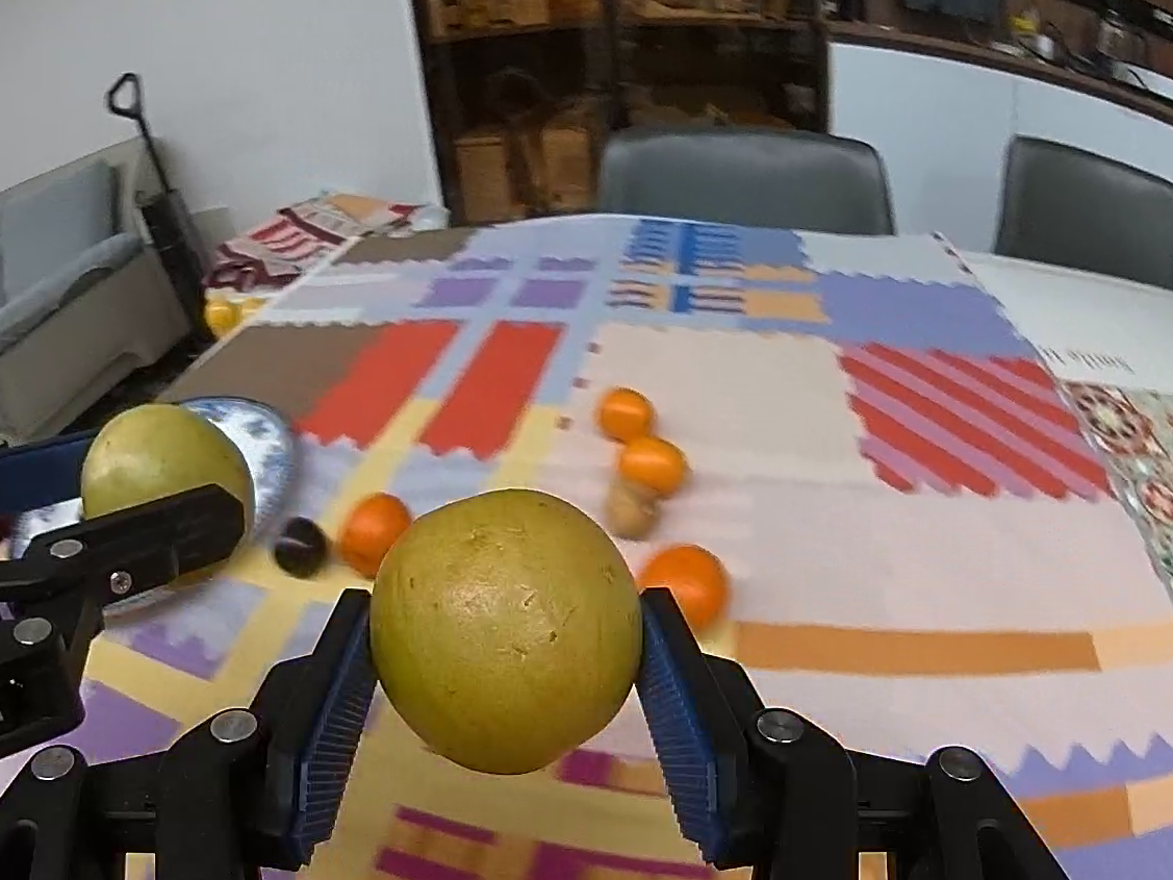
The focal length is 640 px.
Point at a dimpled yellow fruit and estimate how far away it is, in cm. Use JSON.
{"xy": [504, 618], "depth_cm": 9.6}
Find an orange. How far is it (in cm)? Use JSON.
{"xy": [689, 571], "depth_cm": 24.9}
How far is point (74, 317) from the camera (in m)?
1.634
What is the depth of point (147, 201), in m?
1.711
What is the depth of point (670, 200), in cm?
72.2
